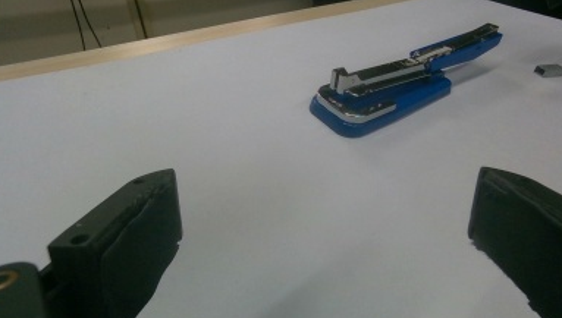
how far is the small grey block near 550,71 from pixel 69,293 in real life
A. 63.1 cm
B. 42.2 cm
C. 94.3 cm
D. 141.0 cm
B.
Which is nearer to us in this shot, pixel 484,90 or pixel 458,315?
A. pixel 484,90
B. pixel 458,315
B.
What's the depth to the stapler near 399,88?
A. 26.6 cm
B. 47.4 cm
A.
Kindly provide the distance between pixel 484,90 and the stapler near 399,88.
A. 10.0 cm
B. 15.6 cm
A.
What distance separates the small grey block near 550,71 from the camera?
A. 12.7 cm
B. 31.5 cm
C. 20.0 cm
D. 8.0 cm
B.
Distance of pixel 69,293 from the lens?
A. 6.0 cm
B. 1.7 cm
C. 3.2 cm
A.
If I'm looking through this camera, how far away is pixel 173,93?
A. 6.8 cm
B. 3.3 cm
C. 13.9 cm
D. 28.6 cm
D.
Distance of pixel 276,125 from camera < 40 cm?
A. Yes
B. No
A.
